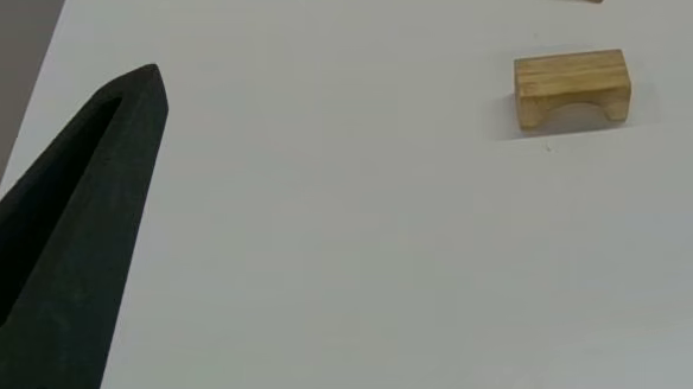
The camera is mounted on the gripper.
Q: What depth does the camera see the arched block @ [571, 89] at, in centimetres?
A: 40 centimetres
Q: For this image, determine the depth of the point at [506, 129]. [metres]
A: 0.43 metres
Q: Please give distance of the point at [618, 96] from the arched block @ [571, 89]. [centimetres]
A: 3 centimetres
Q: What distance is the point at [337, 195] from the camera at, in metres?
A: 0.43 metres
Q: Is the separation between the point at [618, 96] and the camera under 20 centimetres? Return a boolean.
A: False
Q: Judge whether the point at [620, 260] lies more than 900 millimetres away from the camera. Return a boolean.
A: False
